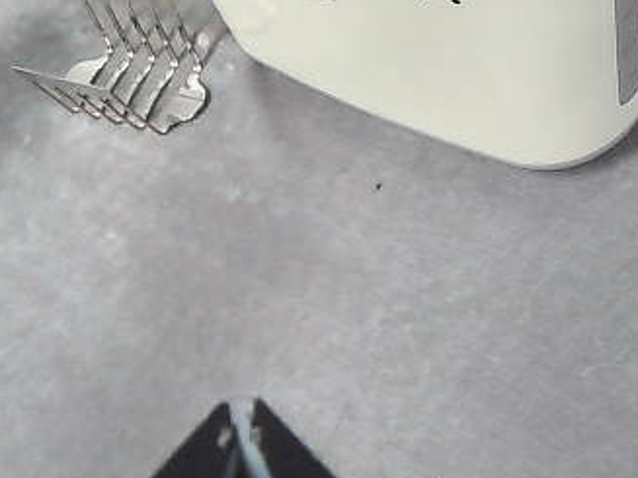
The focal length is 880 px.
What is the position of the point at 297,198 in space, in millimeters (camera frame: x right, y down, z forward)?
(-12, -23, 496)

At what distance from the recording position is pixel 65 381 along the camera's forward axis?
0.491 m

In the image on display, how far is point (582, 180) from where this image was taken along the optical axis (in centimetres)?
45.0

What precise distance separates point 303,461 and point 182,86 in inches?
18.64

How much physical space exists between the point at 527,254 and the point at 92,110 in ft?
0.981

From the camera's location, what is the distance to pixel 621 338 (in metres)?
0.411

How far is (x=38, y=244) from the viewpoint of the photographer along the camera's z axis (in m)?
0.541

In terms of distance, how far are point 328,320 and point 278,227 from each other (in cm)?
6.7

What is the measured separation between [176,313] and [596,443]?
0.226 metres

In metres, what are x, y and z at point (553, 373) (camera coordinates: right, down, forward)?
(0.106, 0.062, 0.413)

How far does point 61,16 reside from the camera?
0.627m

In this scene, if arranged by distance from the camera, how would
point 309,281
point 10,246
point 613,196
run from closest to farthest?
point 613,196
point 309,281
point 10,246

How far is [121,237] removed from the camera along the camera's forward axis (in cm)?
52.3

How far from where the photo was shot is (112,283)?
0.511 meters

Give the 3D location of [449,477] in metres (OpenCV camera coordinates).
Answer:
(0.059, 0.109, 0.406)

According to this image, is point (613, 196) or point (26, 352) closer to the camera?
point (613, 196)

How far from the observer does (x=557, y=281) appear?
431 millimetres

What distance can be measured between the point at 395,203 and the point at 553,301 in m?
0.098

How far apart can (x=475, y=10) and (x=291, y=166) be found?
0.611 feet

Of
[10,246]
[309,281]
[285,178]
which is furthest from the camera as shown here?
[10,246]

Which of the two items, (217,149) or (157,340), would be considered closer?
(157,340)

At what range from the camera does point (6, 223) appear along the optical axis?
55.7 centimetres

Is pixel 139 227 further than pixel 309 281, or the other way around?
pixel 139 227
